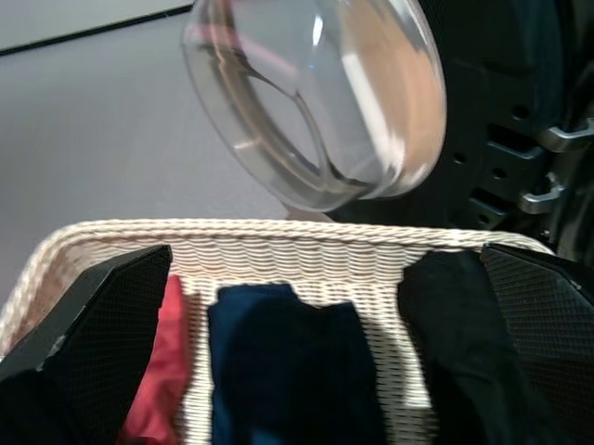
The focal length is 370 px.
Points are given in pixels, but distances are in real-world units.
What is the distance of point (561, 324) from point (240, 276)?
291 mm

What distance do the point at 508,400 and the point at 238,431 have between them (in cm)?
18.0

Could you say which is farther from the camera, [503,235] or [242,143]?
[242,143]

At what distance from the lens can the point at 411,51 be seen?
0.249 m

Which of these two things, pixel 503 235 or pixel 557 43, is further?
pixel 503 235

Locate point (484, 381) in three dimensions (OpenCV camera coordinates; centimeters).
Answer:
(12.7, 10.8, 24.1)

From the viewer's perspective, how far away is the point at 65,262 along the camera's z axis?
327 millimetres

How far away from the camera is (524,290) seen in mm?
87

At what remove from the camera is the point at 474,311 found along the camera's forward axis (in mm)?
274

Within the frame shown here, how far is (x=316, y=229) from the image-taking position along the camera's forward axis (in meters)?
0.312

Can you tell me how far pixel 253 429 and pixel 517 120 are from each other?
269 millimetres

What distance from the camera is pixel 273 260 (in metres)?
0.331

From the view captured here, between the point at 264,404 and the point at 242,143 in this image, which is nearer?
the point at 264,404

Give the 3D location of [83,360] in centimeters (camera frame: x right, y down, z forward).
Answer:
(-3.8, 2.5, 6.5)

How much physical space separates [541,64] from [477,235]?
0.142 meters

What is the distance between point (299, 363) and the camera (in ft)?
0.892

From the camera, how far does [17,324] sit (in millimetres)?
285

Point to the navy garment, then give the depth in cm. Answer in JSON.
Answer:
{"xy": [278, 372], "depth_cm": 26.6}
